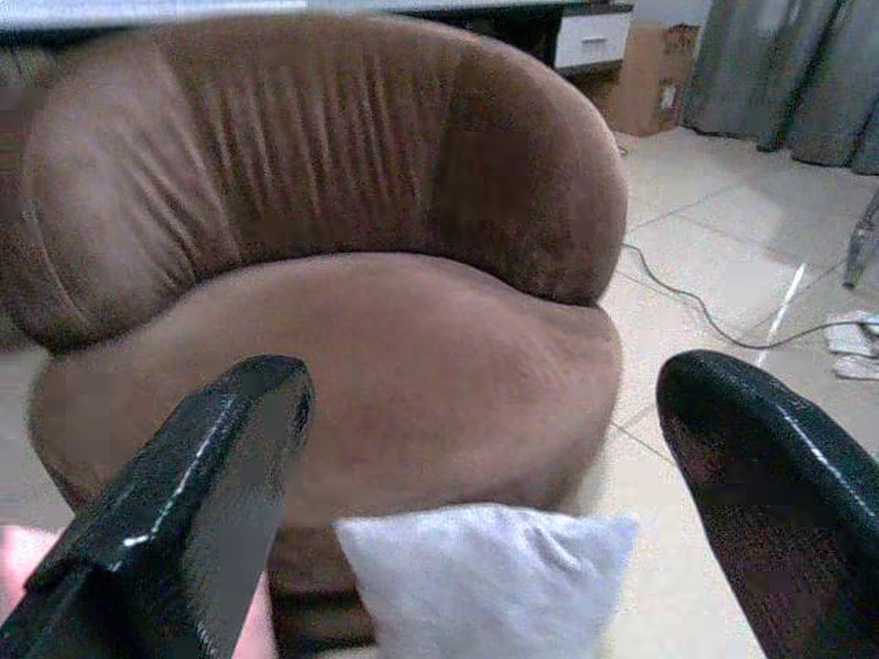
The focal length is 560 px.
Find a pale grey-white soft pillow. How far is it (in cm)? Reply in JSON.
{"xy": [486, 580], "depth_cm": 51.4}
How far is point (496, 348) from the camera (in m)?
0.735
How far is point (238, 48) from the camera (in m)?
0.871
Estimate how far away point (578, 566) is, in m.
0.515
